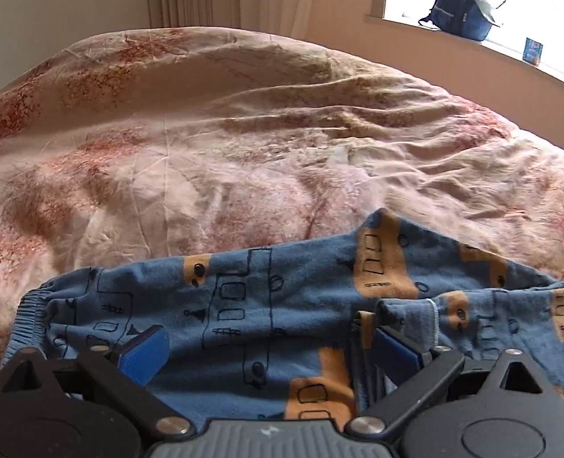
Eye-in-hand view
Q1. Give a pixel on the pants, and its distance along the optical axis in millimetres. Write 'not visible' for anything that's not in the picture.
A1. (x=303, y=296), 191 millimeters

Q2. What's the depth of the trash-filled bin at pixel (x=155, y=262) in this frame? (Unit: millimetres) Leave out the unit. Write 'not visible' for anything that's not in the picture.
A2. not visible

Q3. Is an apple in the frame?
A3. nope

